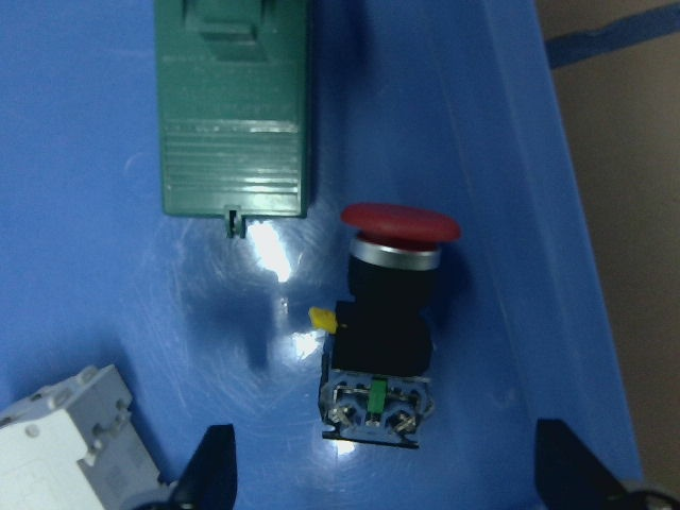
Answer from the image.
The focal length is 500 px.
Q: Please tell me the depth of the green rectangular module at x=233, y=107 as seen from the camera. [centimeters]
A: Roughly 13.1 cm
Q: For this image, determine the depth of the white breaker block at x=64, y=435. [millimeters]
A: Roughly 149 mm
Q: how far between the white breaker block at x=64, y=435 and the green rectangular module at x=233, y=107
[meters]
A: Roughly 0.110 m
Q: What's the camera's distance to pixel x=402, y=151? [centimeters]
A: Roughly 16.4 cm
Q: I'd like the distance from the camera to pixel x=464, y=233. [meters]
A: Roughly 0.172 m
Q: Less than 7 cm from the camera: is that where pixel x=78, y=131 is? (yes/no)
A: No
